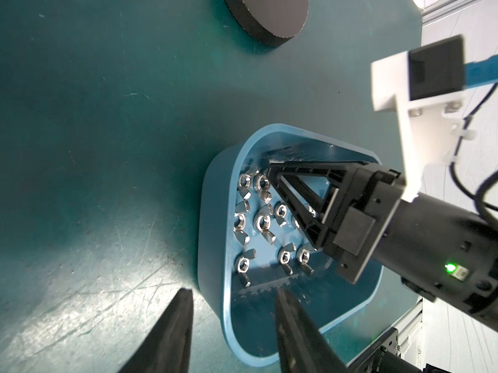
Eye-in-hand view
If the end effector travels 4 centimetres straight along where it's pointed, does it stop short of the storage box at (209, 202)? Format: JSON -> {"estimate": true}
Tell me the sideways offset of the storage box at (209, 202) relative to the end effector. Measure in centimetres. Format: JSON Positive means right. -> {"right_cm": -2.1}
